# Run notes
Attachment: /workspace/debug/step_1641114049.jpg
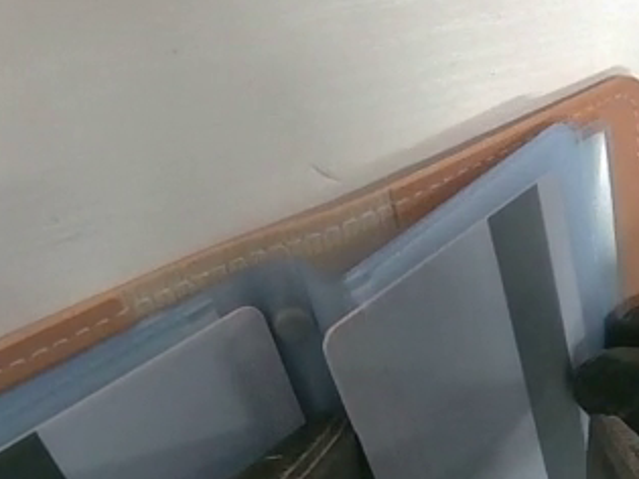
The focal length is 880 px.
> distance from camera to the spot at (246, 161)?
Approximately 0.136 m.
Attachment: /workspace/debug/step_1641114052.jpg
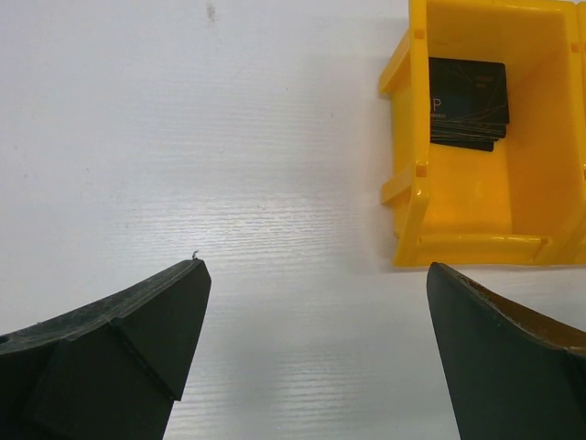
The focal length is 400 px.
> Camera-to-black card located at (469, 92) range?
Approximately 0.308 m.
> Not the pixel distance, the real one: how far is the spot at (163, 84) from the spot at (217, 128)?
Approximately 0.052 m.
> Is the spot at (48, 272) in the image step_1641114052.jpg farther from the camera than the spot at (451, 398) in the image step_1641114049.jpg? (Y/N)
Y.
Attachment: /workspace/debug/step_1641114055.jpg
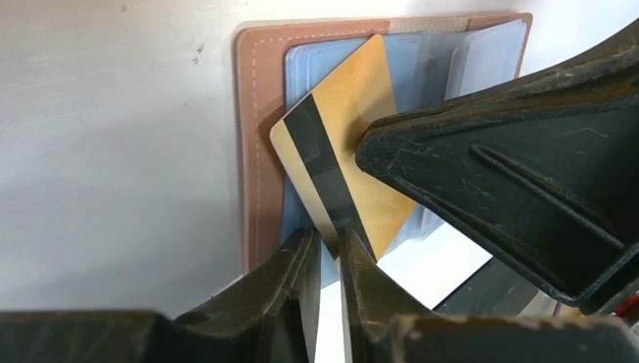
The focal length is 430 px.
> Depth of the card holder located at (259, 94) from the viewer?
Approximately 0.119 m.
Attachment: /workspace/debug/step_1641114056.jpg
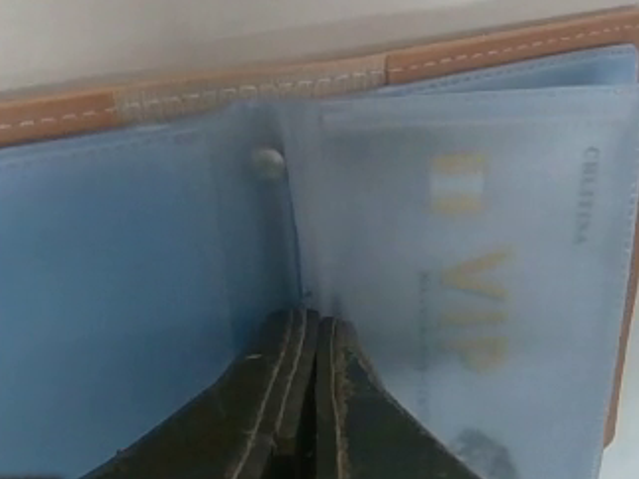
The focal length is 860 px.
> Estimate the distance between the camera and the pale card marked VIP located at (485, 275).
Approximately 0.149 m.
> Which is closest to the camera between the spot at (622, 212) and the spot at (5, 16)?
The spot at (5, 16).
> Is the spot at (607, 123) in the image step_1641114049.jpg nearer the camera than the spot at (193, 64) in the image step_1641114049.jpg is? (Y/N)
N.
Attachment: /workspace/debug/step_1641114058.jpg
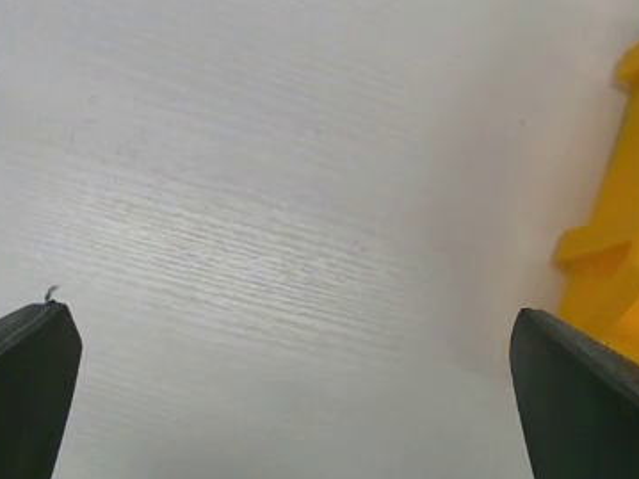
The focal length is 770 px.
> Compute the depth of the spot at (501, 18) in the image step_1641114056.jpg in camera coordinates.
Approximately 0.151 m.
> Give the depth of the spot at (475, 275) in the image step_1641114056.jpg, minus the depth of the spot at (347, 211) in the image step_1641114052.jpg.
-0.153 m.
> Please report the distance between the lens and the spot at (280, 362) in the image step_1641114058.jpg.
Approximately 0.313 m.
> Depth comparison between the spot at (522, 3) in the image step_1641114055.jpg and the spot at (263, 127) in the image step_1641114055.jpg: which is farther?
The spot at (522, 3) in the image step_1641114055.jpg.
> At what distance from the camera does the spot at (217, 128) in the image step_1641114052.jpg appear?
Approximately 0.305 m.
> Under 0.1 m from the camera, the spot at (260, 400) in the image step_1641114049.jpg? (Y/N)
N.
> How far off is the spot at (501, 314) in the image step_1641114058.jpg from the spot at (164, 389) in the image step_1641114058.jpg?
Approximately 0.142 m.
